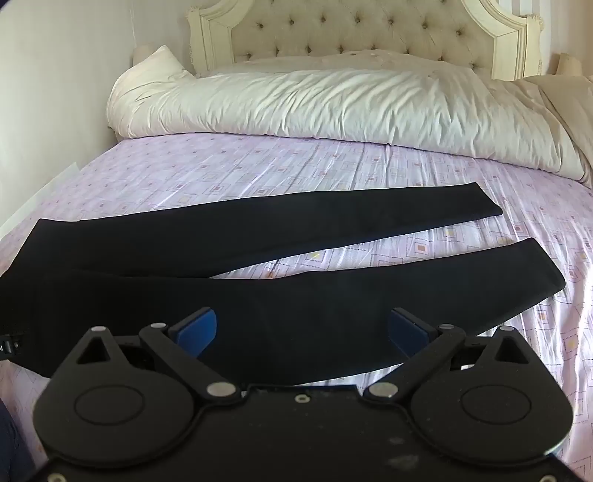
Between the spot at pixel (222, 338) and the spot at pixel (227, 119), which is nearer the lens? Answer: the spot at pixel (222, 338)
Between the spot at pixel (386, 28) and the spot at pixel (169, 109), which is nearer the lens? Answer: the spot at pixel (169, 109)
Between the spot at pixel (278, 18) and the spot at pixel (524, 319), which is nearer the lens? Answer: the spot at pixel (524, 319)
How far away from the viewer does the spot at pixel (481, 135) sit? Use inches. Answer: 18.9 inches
